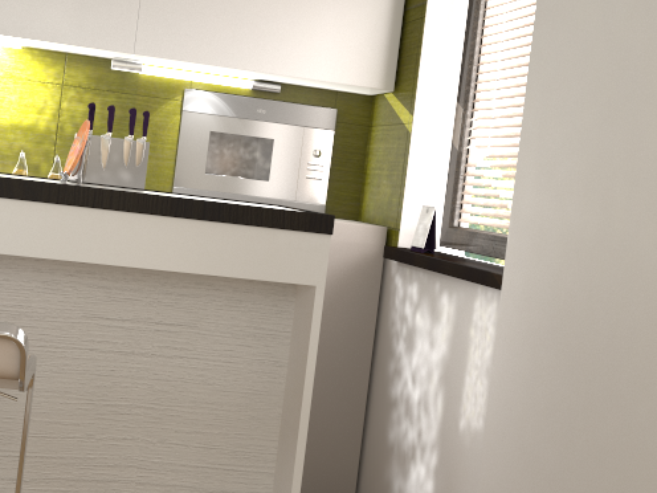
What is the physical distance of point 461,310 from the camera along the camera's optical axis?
3890 mm

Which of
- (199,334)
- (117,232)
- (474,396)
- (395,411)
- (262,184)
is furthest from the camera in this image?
(262,184)

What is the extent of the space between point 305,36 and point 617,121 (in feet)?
6.77

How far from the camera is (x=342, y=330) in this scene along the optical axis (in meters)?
4.63

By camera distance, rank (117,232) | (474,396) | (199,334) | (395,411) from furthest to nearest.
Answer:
(395,411) > (474,396) > (199,334) > (117,232)

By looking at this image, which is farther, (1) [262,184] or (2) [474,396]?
(1) [262,184]

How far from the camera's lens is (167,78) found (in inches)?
190

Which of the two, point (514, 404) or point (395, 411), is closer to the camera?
point (514, 404)

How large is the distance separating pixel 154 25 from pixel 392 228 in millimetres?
1220

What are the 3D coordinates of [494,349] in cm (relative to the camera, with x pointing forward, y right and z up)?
(334, 47, -29)

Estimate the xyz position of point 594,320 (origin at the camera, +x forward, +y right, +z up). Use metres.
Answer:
(2.81, 0.63, -0.17)

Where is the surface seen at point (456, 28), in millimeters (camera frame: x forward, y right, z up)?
(4559, 497, 849)

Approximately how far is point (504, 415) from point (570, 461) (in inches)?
15.6

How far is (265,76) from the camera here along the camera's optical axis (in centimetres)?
473

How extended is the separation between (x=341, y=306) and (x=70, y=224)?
5.90ft

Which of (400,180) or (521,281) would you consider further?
(400,180)

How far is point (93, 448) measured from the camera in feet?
10.7

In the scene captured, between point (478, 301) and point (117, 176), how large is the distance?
1.66 metres

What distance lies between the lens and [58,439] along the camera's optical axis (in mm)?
3233

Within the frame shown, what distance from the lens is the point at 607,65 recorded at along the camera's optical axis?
9.41ft

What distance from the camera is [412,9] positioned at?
4674mm

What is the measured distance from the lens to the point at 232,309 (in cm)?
334

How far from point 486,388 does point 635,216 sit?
1.10m
